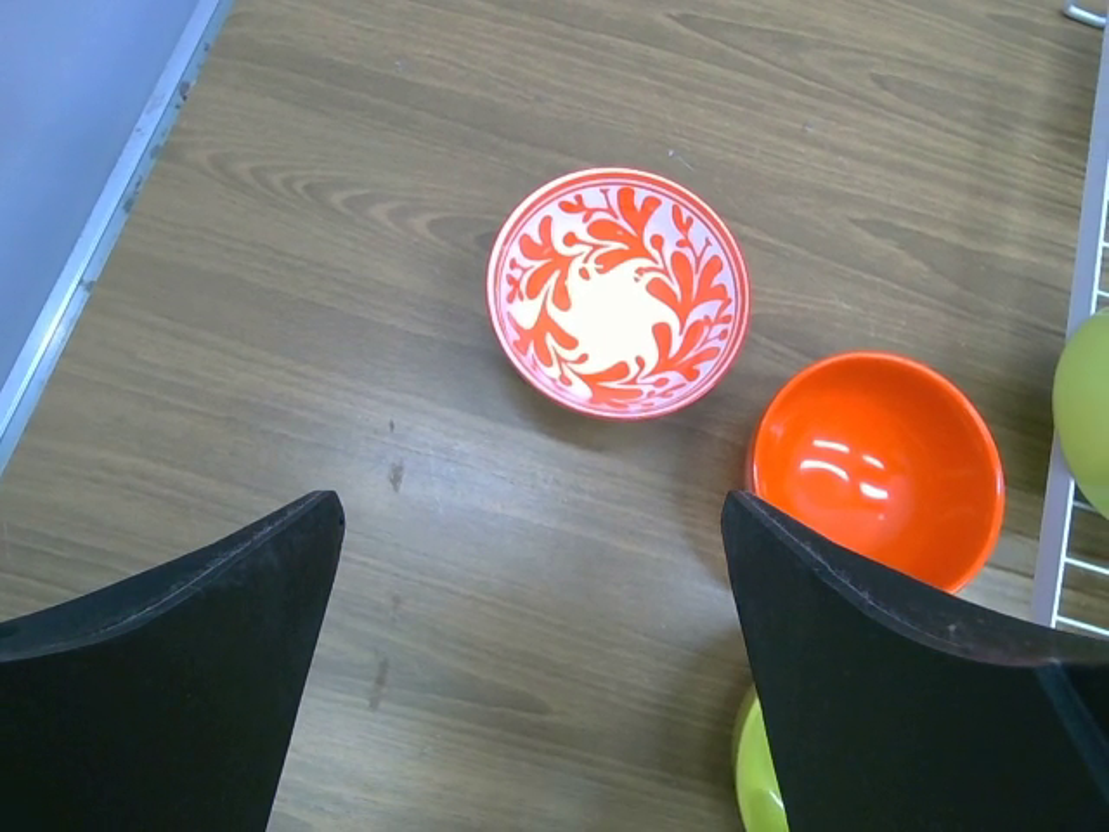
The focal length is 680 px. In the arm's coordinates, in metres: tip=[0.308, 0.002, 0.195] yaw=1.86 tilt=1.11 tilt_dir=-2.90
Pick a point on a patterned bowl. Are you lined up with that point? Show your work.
Patterned bowl: pixel (619, 293)
Going straight down, the gripper lands at: (507, 549)
Error right in the image ≈ 0.052 m
Error up in the image ≈ 0.123 m
Image right, in the arm's axes = (cos(yaw), sin(yaw)) = (cos(1.86), sin(1.86)) = (-0.285, 0.958)
Image up, in the arm's axes = (-sin(yaw), cos(yaw)) = (-0.958, -0.285)
Move = error right × image right + error up × image up = 0.052 × (-0.285, 0.958) + 0.123 × (-0.958, -0.285) = (-0.133, 0.015) m
Target = tip + move = (0.308, 0.002) + (-0.133, 0.015) = (0.175, 0.017) m
Length of the move = √((-0.133)² + 0.015²) = 0.134 m
Lined up (within 0.02 m)? 0.134 ≥ 0.02, so no
